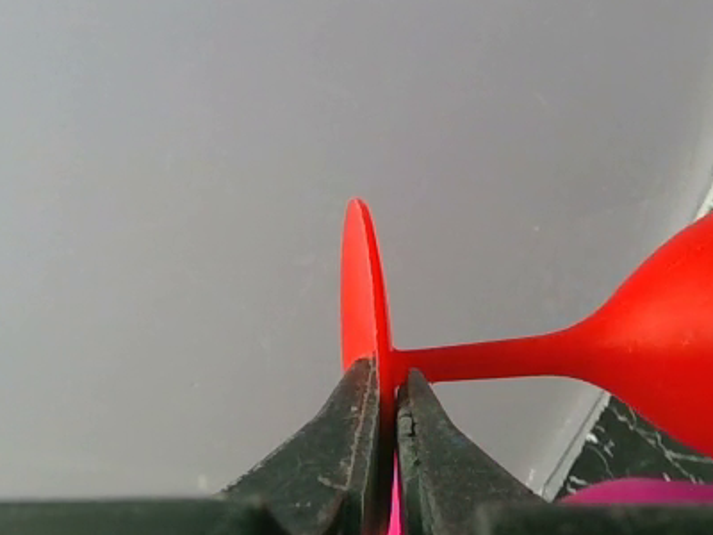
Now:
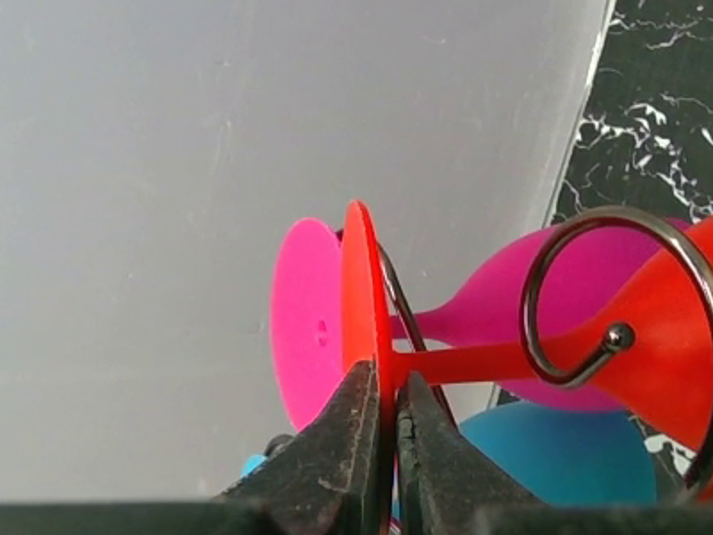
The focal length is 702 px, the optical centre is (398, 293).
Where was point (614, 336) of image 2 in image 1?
moved
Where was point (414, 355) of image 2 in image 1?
on the gripper
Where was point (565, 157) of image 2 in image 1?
hidden
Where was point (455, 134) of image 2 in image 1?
[527, 312]
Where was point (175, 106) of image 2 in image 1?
[281, 239]
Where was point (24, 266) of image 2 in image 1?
[99, 356]
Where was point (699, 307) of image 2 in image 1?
moved
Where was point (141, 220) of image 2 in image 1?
[220, 335]
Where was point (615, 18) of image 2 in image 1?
hidden
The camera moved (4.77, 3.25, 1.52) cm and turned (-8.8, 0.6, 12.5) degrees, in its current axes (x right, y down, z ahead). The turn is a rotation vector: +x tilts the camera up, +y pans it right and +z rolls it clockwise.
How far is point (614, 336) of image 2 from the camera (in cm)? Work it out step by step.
In image 1: it moved, so can't triangulate
Depth ~ 15.1 cm
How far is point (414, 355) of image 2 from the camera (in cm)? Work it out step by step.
In image 1: it moves with the camera, so can't triangulate
Depth ~ 15.2 cm
